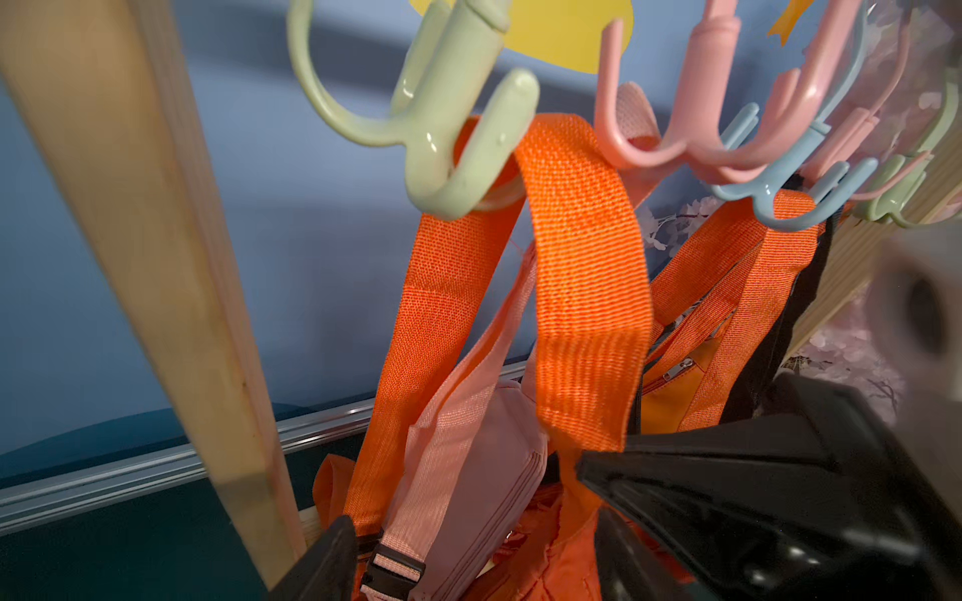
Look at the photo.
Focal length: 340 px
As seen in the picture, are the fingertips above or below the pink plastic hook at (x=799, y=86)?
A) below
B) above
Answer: A
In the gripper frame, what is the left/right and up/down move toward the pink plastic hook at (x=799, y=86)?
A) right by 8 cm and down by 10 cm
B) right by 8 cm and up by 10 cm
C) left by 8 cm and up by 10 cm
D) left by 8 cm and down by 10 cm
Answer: B
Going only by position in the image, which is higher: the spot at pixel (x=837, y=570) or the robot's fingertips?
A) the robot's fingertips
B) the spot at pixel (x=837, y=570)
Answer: A
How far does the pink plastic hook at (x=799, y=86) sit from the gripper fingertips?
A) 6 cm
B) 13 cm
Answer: B
